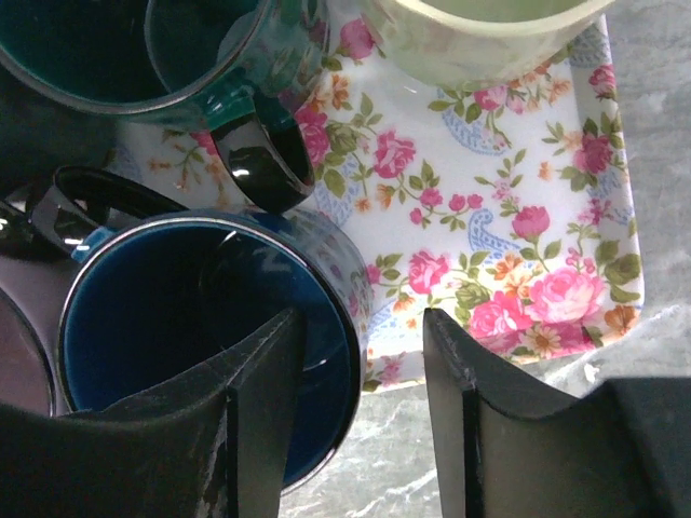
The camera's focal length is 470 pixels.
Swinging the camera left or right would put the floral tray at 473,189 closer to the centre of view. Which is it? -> Right
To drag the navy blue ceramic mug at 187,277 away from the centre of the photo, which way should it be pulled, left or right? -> Left
